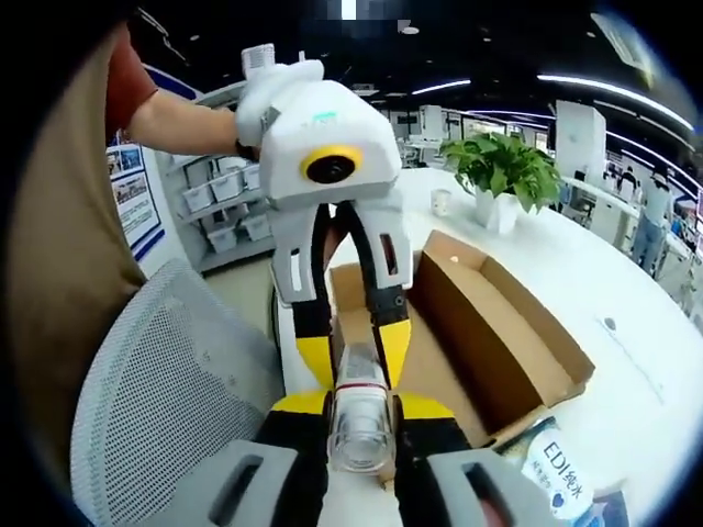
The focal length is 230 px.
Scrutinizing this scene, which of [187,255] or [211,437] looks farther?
[187,255]

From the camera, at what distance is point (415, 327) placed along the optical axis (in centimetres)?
34.2

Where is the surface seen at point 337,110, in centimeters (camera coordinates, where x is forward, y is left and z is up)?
(7.7, 1.0, 7.2)

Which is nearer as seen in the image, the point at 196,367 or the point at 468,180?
the point at 196,367

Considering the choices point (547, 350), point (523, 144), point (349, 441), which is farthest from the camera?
point (523, 144)

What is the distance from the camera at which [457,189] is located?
1.035 m

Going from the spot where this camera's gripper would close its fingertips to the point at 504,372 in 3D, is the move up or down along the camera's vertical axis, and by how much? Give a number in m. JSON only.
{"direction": "down", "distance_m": 0.036}

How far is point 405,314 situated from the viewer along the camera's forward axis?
14.0 centimetres

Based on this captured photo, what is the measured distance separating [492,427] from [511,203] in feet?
1.972

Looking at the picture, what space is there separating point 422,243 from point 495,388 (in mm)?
425

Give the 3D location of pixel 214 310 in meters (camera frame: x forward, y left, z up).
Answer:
(0.260, 0.194, -0.035)

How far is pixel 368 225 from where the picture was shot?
0.140 meters

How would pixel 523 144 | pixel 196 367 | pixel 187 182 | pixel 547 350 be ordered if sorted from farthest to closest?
1. pixel 187 182
2. pixel 523 144
3. pixel 547 350
4. pixel 196 367

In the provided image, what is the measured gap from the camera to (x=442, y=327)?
322 millimetres

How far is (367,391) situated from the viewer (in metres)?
0.108

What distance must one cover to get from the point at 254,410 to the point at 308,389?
0.078m

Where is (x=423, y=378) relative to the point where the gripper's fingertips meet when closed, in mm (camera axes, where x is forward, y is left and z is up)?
(143, -67, -65)

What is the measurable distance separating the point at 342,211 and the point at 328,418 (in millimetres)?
126

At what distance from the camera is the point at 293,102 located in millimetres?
79

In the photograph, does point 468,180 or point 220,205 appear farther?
point 220,205

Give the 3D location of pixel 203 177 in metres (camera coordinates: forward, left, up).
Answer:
(2.093, 1.902, 1.281)

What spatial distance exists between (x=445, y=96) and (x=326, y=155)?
705.4cm

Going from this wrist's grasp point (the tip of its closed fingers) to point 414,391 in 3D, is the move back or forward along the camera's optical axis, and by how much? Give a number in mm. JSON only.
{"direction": "forward", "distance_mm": 128}

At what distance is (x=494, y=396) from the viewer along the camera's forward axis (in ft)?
0.668

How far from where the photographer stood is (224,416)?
171mm

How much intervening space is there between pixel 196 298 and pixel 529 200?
0.746 meters

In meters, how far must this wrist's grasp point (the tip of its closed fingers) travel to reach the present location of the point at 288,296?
0.074
